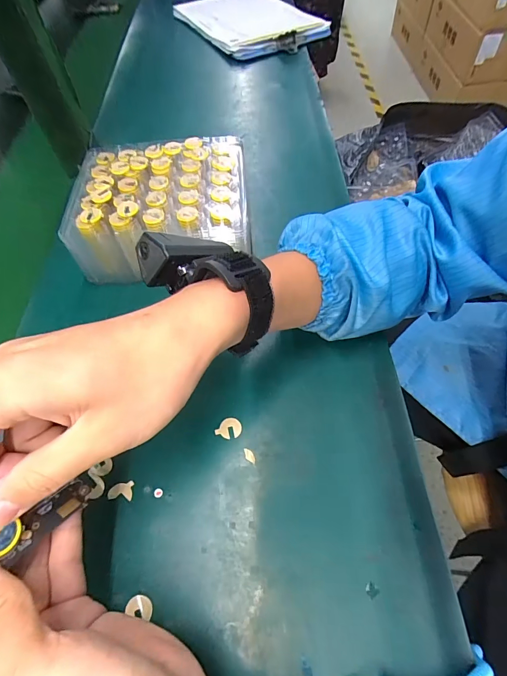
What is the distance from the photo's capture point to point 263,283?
8.44 inches

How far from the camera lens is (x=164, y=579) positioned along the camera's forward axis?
0.778 feet

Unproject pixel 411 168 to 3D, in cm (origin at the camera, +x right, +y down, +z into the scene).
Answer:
(31.3, -33.5, 69.1)

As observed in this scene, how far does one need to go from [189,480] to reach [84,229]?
0.240 m

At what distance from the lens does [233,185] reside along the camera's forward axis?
34.0cm

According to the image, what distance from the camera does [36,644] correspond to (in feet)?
0.445

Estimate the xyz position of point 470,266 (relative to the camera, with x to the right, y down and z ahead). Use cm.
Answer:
(16.8, -5.5, 27.0)

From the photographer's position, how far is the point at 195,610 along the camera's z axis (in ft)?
0.745

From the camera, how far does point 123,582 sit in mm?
237

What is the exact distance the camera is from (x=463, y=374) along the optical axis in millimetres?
448

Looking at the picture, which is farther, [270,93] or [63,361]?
[270,93]

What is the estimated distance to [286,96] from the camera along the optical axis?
0.561m

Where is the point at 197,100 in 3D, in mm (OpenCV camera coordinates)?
(-94, -397, 586)

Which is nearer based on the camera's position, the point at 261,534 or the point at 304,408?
the point at 261,534

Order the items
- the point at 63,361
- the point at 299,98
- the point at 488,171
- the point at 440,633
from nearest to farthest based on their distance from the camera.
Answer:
the point at 63,361 < the point at 440,633 < the point at 488,171 < the point at 299,98

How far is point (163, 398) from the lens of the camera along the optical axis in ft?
0.581

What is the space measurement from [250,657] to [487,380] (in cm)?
39.7

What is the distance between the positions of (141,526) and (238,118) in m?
0.542

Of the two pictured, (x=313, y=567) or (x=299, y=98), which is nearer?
(x=313, y=567)

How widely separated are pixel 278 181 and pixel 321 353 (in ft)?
0.837

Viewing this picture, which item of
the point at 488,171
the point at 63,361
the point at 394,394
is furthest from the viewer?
the point at 394,394

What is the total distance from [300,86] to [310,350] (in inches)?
19.66

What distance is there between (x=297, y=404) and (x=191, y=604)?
157mm
